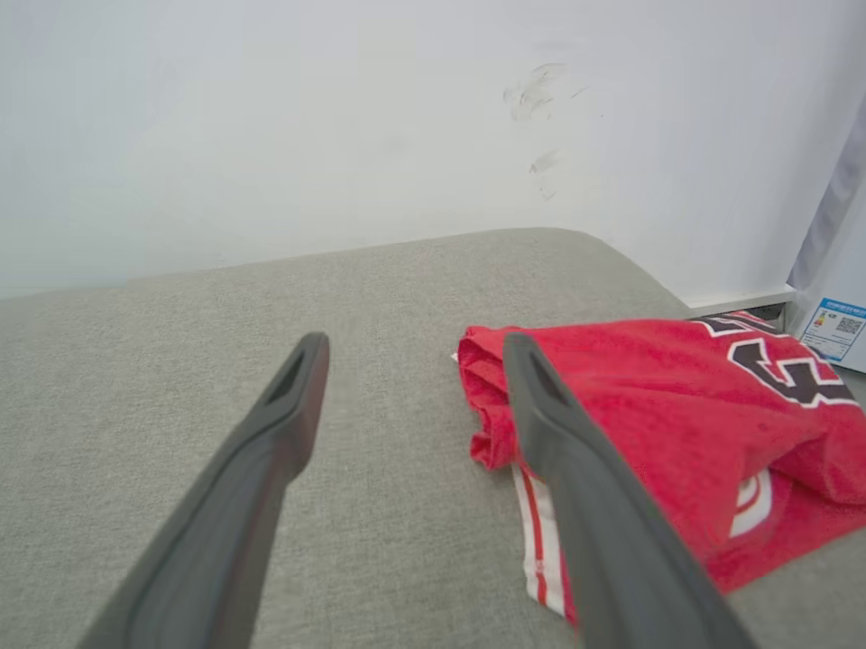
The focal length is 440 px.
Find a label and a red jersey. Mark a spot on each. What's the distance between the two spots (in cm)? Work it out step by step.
Label: pixel (835, 328), depth: about 70.0 cm
Red jersey: pixel (677, 424), depth: about 18.6 cm
Offset across the image: about 58.5 cm
Depth offset = 70.0 - 18.6 = 51.4 cm
Distance = sqrt(offset across the image^2 + depth offset^2) = sqrt(58.5^2 + 51.4^2) = 77.9 cm
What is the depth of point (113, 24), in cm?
46.3
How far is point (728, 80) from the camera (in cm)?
58.5
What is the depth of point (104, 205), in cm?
56.1
